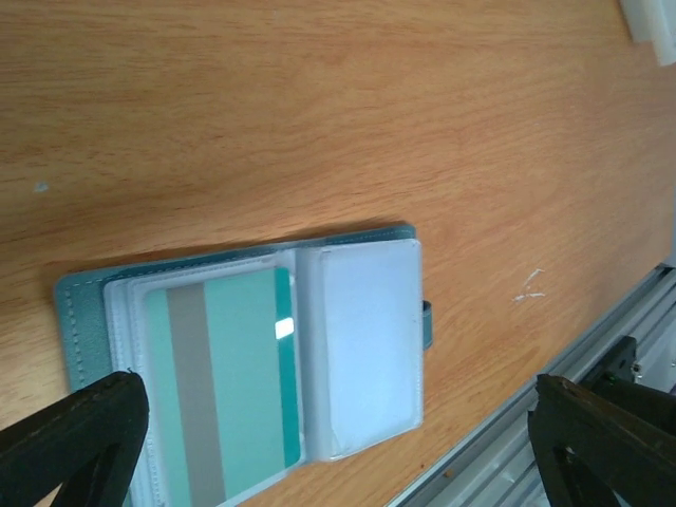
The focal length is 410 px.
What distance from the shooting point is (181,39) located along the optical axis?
137 millimetres

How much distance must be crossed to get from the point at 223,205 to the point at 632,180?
43.8 cm

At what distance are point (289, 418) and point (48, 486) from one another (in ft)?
0.37

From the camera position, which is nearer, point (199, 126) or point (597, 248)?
point (199, 126)

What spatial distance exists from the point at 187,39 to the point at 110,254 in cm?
7.6

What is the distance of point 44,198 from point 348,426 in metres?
0.14

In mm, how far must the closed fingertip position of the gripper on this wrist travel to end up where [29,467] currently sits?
57

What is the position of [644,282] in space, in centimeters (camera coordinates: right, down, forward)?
(38.5, 4.0, 50.8)

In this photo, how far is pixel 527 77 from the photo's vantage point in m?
0.27

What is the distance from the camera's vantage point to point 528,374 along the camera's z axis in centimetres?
32.3

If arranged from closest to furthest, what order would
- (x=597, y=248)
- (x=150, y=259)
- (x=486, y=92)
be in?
(x=150, y=259), (x=486, y=92), (x=597, y=248)

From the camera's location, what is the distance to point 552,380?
0.09 m

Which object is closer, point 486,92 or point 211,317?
point 211,317

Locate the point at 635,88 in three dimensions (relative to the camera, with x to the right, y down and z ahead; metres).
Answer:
(0.289, -0.156, 0.393)

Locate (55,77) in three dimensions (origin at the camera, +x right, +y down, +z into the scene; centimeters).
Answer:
(-8.0, -4.9, 11.7)

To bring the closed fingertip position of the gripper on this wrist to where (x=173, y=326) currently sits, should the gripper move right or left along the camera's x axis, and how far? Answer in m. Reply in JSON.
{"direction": "left", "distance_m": 0.053}

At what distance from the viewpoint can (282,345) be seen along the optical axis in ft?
0.54

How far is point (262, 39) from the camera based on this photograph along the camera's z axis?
154mm

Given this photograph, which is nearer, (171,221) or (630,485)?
(630,485)

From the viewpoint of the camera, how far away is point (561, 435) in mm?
80

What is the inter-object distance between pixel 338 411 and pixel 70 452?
126 mm

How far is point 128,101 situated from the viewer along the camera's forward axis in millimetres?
129

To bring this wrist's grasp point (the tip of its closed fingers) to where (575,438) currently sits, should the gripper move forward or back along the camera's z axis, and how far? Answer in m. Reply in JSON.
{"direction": "back", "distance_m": 0.019}

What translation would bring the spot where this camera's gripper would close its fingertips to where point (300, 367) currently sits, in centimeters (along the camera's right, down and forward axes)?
(-1.5, 1.5, 7.6)

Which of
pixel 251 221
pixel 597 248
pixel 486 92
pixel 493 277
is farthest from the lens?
pixel 597 248

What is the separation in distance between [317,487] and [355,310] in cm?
9.3

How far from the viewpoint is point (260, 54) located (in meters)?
0.15
